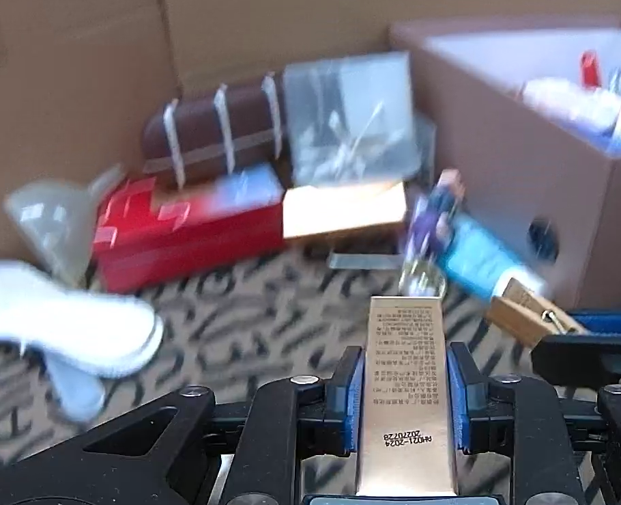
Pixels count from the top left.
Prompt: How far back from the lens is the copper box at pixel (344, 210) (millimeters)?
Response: 344

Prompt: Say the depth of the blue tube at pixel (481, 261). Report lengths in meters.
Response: 0.308

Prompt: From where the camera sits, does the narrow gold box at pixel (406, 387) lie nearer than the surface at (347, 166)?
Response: Yep.

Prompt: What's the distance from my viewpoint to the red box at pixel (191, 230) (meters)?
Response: 0.348

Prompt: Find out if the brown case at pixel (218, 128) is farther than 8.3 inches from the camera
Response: Yep.

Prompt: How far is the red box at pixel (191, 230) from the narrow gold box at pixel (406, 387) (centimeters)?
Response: 25.1

